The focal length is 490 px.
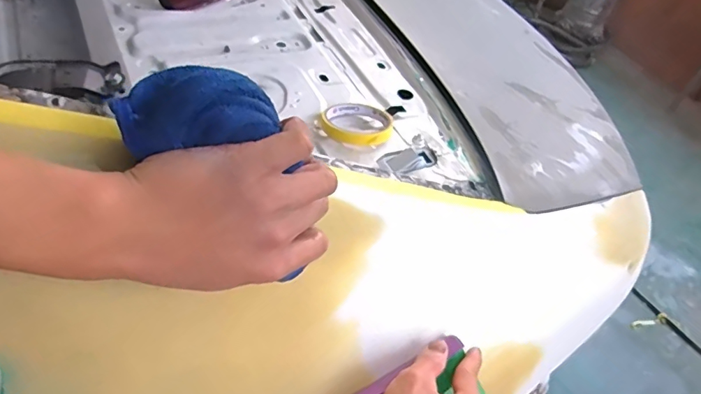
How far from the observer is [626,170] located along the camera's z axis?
29.85 inches

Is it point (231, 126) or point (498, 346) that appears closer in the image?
point (231, 126)

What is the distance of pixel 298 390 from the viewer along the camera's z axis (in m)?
0.401

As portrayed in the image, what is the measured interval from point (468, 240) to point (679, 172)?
246.8 cm

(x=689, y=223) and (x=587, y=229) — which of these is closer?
(x=587, y=229)

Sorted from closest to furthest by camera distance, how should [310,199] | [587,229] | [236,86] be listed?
[236,86] < [310,199] < [587,229]

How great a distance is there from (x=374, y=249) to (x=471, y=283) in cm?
14.2

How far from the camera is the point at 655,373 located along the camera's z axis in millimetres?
1714

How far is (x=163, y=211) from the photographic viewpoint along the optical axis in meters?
0.244

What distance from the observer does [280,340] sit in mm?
391

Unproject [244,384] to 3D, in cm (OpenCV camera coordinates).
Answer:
(-8.2, 14.5, 37.7)

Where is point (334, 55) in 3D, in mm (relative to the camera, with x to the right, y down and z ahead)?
(-25, -214, 738)

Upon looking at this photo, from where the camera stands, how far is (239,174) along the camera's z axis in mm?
255

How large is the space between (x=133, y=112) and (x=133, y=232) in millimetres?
69

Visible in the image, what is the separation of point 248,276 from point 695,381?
1.971m

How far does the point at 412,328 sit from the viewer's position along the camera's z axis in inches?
17.94

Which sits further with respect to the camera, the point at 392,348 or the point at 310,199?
the point at 392,348

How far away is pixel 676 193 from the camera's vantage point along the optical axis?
2.309m

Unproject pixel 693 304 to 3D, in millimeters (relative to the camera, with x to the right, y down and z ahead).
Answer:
(1367, 430, 1940)

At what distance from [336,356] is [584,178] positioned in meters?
0.464

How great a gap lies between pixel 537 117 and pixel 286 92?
38.1 cm

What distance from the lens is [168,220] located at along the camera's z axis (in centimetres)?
24.7

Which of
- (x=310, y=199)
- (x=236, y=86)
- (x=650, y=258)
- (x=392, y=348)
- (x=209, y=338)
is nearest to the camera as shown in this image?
(x=236, y=86)
